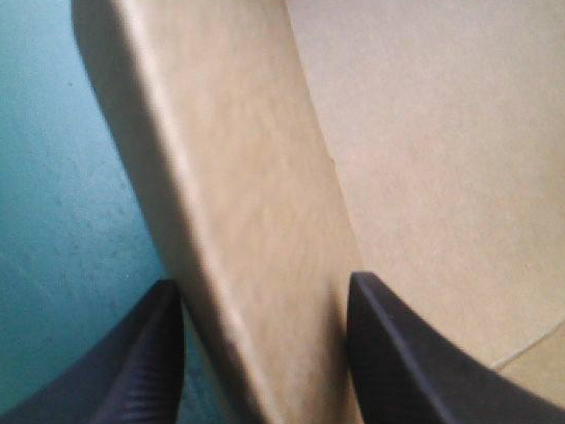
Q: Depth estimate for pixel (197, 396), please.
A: 32.2 centimetres.
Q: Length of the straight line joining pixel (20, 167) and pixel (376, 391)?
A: 28.9 centimetres.
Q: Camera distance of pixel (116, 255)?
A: 32.4 centimetres.
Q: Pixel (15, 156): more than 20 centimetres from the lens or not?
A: Yes.
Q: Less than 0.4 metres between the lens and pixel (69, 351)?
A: Yes.
